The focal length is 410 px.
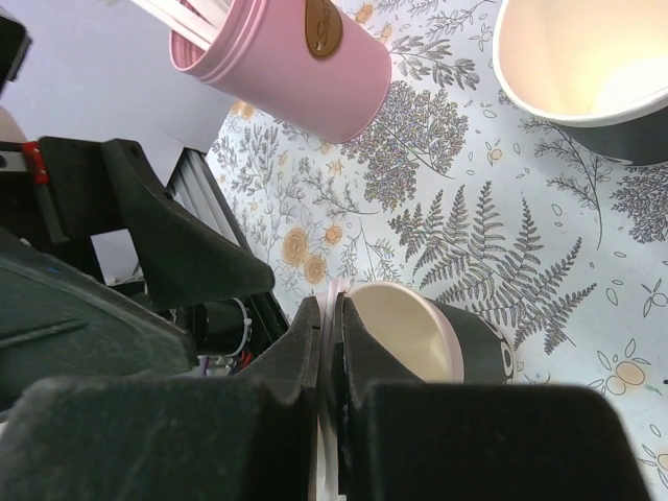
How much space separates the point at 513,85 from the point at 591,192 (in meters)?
0.109

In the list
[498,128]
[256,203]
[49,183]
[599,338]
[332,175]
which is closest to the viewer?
[49,183]

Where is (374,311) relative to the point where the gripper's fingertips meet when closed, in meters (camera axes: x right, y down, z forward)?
(0.023, 0.012, 0.077)

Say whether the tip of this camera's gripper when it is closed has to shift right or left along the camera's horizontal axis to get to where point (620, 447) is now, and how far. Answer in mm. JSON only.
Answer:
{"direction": "right", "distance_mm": 23}

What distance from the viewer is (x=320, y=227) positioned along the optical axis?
40.2 cm

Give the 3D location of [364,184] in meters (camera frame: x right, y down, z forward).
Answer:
(0.027, -0.063, 0.368)

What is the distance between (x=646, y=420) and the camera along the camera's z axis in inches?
8.18

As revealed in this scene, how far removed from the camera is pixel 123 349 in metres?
0.130

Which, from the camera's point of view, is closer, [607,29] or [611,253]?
[607,29]

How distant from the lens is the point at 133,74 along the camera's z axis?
527 millimetres

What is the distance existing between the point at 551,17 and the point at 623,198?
0.354ft

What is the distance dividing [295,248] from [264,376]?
0.346 meters

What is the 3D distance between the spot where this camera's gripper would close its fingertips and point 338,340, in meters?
0.043

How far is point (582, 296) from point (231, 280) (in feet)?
0.660

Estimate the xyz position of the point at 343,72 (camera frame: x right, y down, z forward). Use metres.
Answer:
(0.008, -0.147, 0.329)

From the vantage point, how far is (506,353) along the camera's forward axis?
10.09 inches

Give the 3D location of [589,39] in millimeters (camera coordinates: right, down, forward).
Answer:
(130, -110, 207)

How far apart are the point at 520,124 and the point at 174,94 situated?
477mm

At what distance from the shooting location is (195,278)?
22.8 cm

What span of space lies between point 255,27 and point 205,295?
0.592ft

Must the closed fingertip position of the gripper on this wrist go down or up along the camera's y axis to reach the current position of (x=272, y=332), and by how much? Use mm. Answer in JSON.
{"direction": "down", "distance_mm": 63}

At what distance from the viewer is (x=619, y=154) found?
19.8cm

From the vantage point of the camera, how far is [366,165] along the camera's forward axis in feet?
1.215

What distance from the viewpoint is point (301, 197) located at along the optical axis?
16.91 inches

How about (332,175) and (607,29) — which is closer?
(607,29)

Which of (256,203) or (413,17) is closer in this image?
(413,17)

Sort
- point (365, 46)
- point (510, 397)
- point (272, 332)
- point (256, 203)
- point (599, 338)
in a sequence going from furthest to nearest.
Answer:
point (256, 203), point (272, 332), point (365, 46), point (599, 338), point (510, 397)
